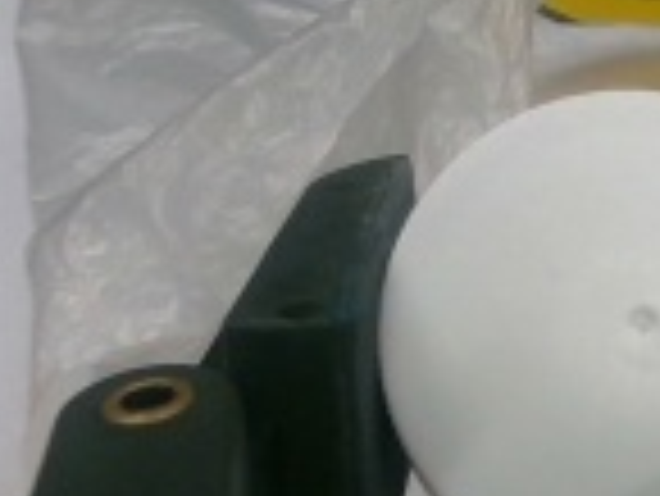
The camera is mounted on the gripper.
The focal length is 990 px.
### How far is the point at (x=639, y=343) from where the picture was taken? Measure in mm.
71

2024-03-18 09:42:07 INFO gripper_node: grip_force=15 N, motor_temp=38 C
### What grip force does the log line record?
The log line records a grip force of 15 N.

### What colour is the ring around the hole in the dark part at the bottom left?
The ring is a brassy gold colour.

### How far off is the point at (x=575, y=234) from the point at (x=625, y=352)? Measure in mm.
10

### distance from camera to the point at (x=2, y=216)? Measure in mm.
343

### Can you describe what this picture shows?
A blurry close-up shows dark gripper parts next to a smooth, round white object, with crinkled clear plastic behind them and a bit of yellow in the top right corner.

